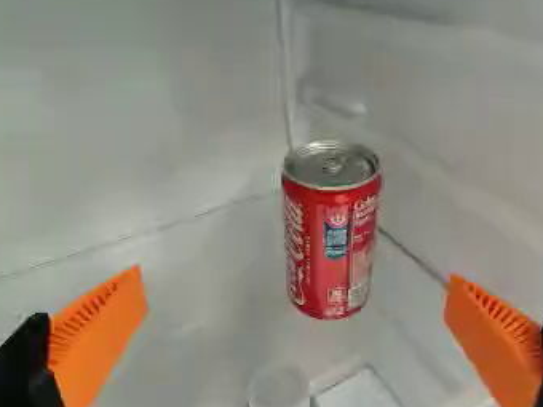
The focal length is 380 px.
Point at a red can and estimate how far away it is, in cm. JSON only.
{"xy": [328, 176], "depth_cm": 20.4}
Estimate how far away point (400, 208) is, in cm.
29.0
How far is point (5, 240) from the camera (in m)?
0.295
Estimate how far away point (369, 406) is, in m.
0.375
